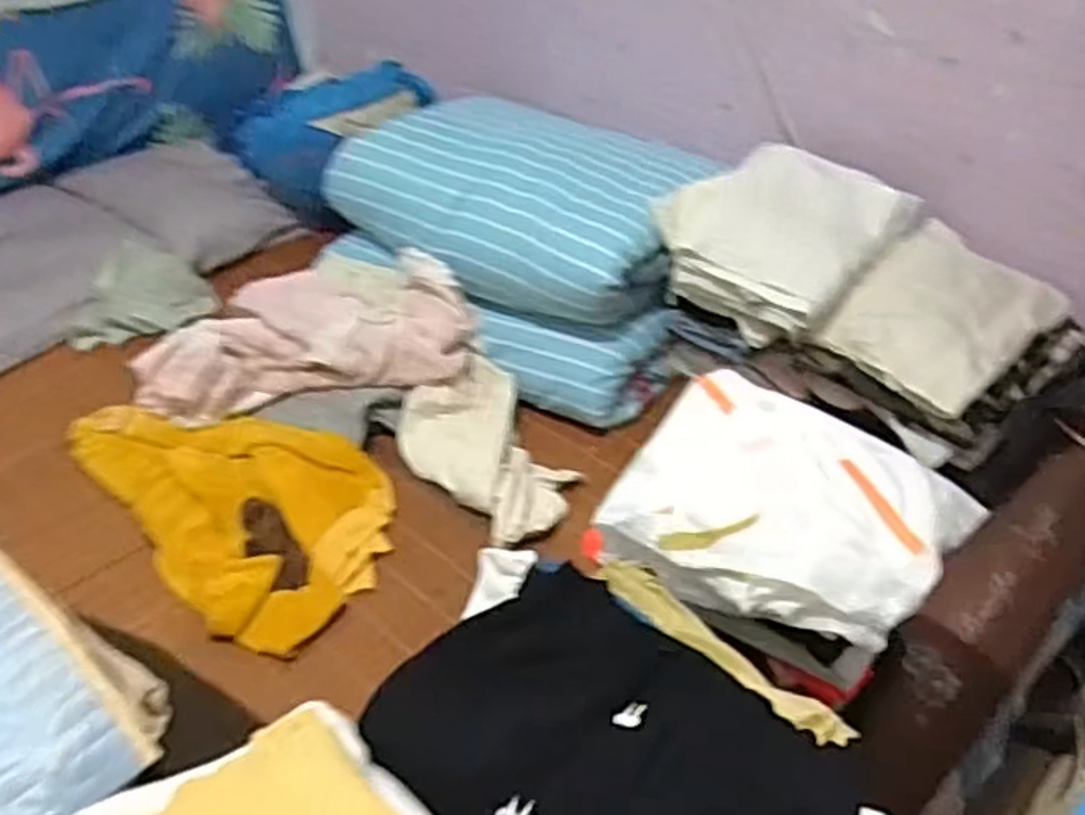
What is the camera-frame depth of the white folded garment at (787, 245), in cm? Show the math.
Edges: (654, 217), (922, 202)
True span parallel to the image plane: about 39.1 cm
Span in pixels = sqrt((922 - 654)^2 + (217 - 202)^2) = 268 px
Focal length: about 930 px
Depth = focal length * true span / span in pixels = 930 * 39.1 / 268 = 135.7 cm
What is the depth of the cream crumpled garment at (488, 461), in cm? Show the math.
Edges: (428, 386), (534, 536)
True span parallel to the image plane: about 26.5 cm
Span in pixels = sqrt((534 - 428)^2 + (536 - 386)^2) = 184 px
Depth = focal length * true span / span in pixels = 930 * 26.5 / 184 = 133.9 cm
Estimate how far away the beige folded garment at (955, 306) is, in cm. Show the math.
Edges: (811, 341), (1069, 299)
True span parallel to the image plane: about 35.6 cm
Span in pixels = sqrt((1069 - 811)^2 + (341 - 299)^2) = 261 px
Depth = focal length * true span / span in pixels = 930 * 35.6 / 261 = 126.9 cm
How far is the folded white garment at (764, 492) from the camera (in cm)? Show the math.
Edges: (636, 452), (925, 598)
True span parallel to the image plane: about 30.5 cm
Span in pixels = sqrt((925 - 636)^2 + (598 - 452)^2) = 324 px
Depth = focal length * true span / span in pixels = 930 * 30.5 / 324 = 87.5 cm
